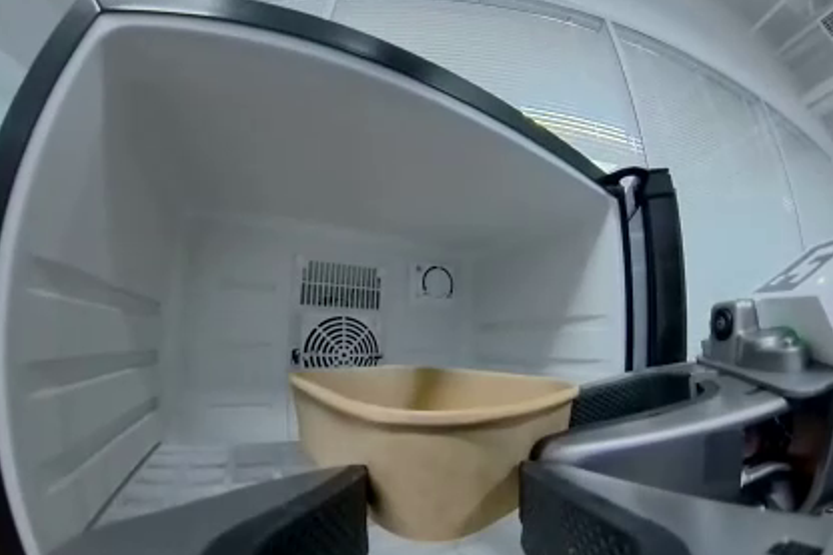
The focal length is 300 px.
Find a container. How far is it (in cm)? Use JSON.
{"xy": [443, 439], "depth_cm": 8.2}
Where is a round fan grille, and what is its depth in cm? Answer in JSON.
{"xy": [341, 341], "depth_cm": 30.7}
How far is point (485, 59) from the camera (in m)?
0.803
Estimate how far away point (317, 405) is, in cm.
10.5
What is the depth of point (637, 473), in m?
0.089
